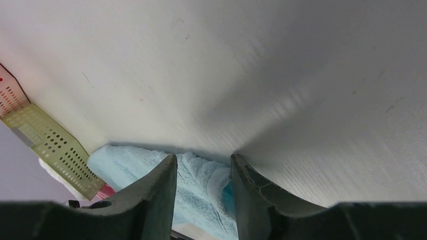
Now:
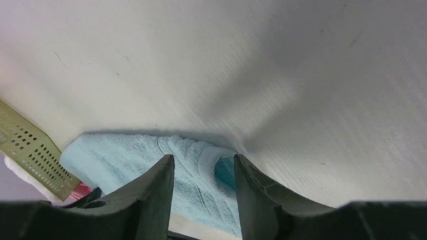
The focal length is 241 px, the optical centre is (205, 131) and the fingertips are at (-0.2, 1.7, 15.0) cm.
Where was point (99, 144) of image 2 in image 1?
[121, 156]
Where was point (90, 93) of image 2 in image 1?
[115, 111]
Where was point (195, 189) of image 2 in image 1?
[212, 205]
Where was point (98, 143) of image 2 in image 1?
[121, 155]
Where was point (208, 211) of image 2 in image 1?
[225, 229]
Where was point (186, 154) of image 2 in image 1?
[198, 174]
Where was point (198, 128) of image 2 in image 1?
[210, 148]
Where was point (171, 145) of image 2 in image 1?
[185, 163]
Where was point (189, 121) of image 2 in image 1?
[202, 143]
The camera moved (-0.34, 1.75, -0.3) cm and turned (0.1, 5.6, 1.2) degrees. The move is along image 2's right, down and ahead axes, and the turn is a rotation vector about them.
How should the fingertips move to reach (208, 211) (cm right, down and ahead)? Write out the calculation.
Same point in image 1: (225, 229)
Lens distortion: small
Without the rotation = (225, 229) rotated by (-0.1, -5.6, -1.2) degrees = (203, 229)
Disparity in y = 229 - 211 = 18 px
Pixels from centre = 229 - 131 = 98 px
Depth = (focal length * move down - pixels from centre * move ahead) / disparity = (241 * 1.75 - 98 * (-0.3)) / 18 = (421.75 - (-29.4)) / 18 = 451.15 / 18 = 25.1 cm
Right of the camera = (x - centre x) * depth / focal length = (208 - 205) * 25.1 / 241 = 0.3 cm
Down from the camera = (y - centre y) * depth / focal length = (211 - 131) * 25.1 / 241 = 8.3 cm
Offset = (right, down, depth) - fingertips = (0.3, 8.3, 25.1) - (-0.2, 1.7, 15.0) = (0.5, 6.6, 10.1) cm
Between the fingers? no
